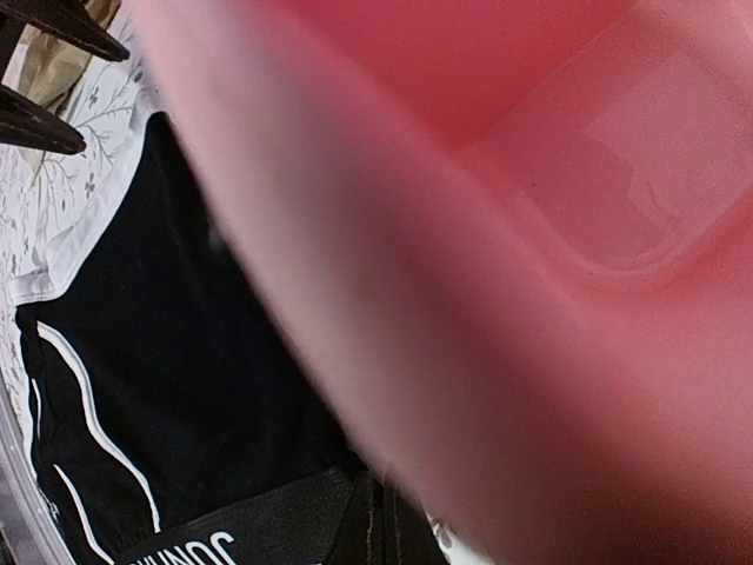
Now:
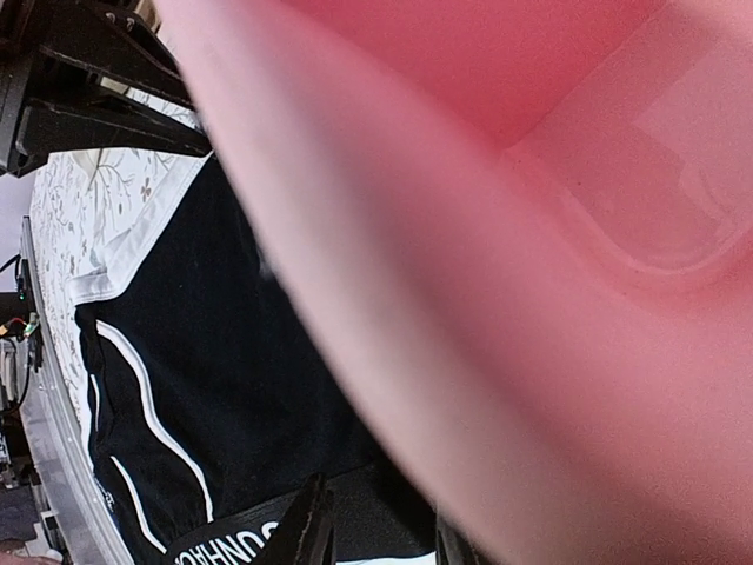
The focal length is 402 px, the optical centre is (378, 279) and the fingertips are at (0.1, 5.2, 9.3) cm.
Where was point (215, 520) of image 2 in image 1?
[163, 531]
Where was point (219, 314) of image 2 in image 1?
[162, 317]
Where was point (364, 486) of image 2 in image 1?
[317, 492]
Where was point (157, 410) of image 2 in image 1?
[99, 416]
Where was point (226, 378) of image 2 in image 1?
[169, 383]
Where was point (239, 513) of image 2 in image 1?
[187, 523]
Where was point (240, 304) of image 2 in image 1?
[183, 306]
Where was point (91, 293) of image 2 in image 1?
[32, 293]
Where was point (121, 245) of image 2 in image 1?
[63, 243]
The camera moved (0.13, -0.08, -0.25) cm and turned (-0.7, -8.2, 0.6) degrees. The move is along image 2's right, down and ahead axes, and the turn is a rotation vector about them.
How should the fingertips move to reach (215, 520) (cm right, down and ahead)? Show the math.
Same point in image 1: (163, 531)
Lens distortion: too large to triangulate
Depth by eye: about 15.0 cm
Right of the camera: about -7.4 cm
Down from the camera: about 11.0 cm
Offset = (right, down, depth) - fingertips = (-7.4, 11.0, 15.0) - (0.1, 5.2, 9.3) = (-7.5, 5.8, 5.7) cm
If I closed now, would that point be between the fingertips? no
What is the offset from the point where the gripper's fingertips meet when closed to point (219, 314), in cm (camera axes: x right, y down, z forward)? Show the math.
Same point in image 1: (162, 317)
Lens distortion: too large to triangulate
Depth by eye: about 15.1 cm
Right of the camera: about -6.3 cm
Down from the camera: about 1.4 cm
Offset = (right, down, depth) - fingertips = (-6.3, 1.4, 15.1) - (0.1, 5.2, 9.3) = (-6.4, -3.8, 5.8) cm
If I closed now, would that point be between the fingertips? no
